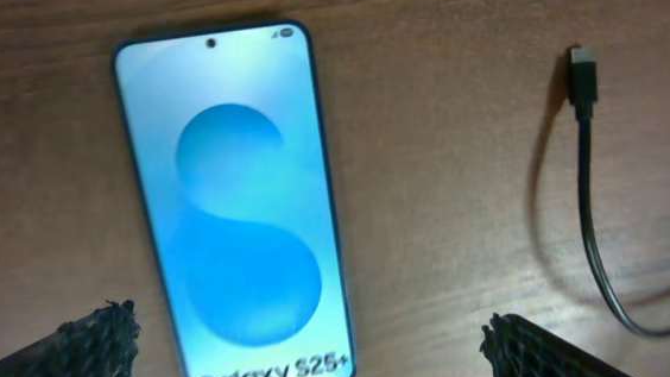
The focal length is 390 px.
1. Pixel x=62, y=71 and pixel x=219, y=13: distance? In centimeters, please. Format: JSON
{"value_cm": 6.6}
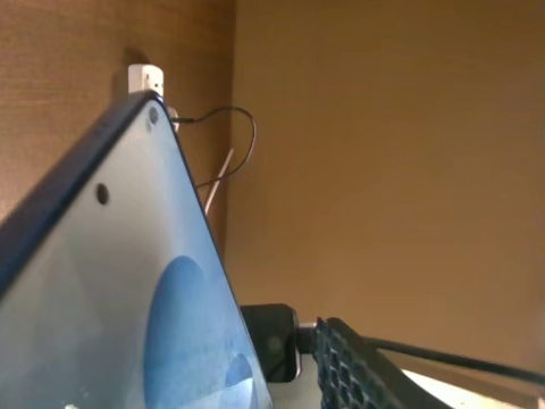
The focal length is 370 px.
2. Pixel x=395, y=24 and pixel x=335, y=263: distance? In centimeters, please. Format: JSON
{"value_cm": 53.3}
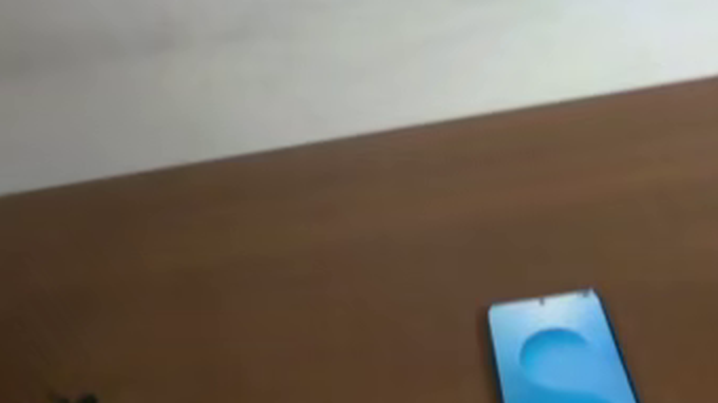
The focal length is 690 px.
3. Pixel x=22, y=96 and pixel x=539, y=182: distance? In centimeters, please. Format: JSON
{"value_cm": 45.2}
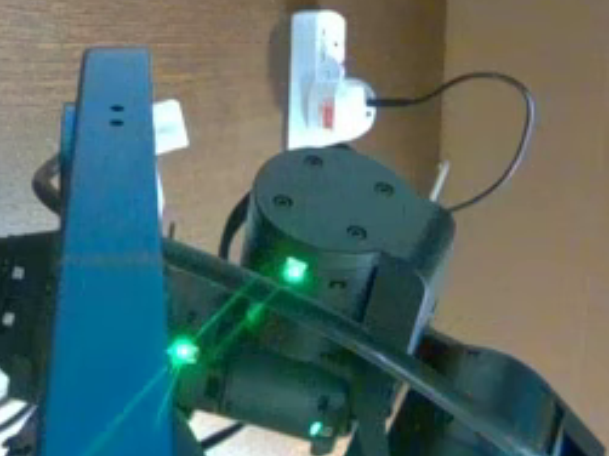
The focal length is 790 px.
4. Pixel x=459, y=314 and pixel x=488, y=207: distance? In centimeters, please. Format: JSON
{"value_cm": 14.0}
